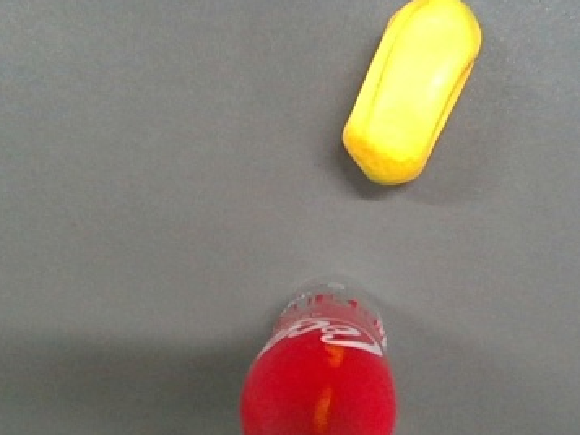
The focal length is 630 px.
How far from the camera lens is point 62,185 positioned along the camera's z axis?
0.315 metres

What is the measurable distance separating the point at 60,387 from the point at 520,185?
251mm

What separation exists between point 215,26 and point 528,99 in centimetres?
15.1

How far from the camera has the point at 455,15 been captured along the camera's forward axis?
257 millimetres

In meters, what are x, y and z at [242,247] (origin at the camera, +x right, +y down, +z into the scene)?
(-0.023, 0.015, 0.309)

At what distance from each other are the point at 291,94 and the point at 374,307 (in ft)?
0.360

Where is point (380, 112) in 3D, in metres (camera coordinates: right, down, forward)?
(0.037, -0.042, 0.258)

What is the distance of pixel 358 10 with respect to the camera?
299mm

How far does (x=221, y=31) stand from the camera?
30.5 centimetres

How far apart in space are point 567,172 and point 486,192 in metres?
0.040

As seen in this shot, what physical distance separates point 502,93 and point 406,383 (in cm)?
14.8

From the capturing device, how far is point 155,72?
0.308 meters

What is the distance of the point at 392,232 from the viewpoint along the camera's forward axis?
30.3 centimetres

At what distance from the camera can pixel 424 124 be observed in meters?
0.256

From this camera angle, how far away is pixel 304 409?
16.6cm

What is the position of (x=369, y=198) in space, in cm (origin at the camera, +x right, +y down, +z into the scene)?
(3.9, -0.9, 30.3)

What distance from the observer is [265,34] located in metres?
0.303

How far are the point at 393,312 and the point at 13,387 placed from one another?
0.653 feet
